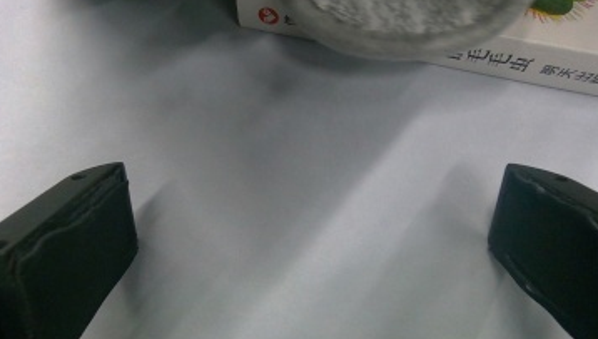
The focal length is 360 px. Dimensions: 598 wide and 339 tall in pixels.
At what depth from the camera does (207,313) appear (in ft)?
0.29

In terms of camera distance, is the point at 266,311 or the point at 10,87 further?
the point at 10,87

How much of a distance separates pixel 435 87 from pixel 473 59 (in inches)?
0.57

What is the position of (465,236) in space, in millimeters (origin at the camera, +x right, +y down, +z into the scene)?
(45, 18, 99)

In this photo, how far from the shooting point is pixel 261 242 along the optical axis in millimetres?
96

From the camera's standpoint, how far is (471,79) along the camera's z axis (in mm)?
122

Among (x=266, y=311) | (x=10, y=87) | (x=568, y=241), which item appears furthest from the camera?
(x=10, y=87)

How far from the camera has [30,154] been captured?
10.4 centimetres

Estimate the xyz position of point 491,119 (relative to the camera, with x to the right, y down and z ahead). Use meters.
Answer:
(0.060, -0.016, 0.116)

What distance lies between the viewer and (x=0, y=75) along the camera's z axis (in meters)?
0.12

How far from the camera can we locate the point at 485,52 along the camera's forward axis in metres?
0.12

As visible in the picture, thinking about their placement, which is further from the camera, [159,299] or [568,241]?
[159,299]

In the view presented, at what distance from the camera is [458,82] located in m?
0.12

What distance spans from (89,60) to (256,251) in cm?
8.6

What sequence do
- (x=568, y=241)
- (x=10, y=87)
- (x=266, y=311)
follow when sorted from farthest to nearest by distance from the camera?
1. (x=10, y=87)
2. (x=266, y=311)
3. (x=568, y=241)

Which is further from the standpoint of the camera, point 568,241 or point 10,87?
point 10,87

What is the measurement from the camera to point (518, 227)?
0.08 meters

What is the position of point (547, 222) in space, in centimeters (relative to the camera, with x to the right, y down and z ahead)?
(4.8, 1.0, 7.1)

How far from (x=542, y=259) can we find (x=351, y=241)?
42mm

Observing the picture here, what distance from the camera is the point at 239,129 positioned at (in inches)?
4.34

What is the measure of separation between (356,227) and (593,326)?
0.170ft

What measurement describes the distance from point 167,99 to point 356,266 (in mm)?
76

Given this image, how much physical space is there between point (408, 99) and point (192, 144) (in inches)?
2.71
